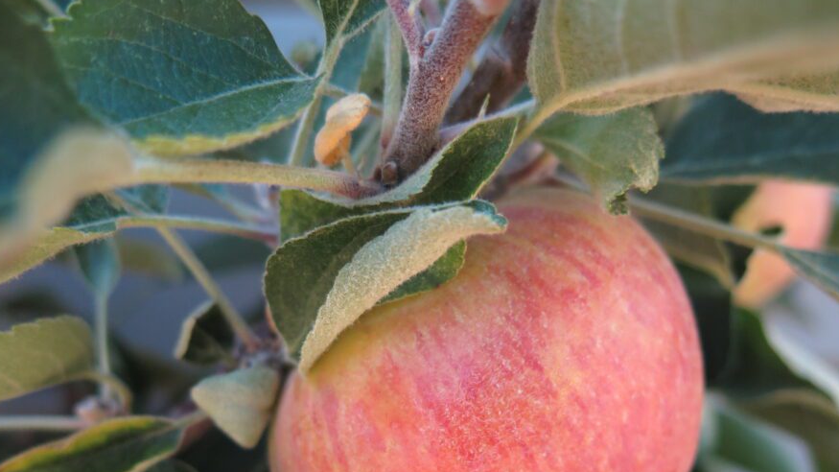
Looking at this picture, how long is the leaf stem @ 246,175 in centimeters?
3.4
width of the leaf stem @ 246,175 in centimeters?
0.3
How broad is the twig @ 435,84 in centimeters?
0.7
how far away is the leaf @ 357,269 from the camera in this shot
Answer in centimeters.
20.6
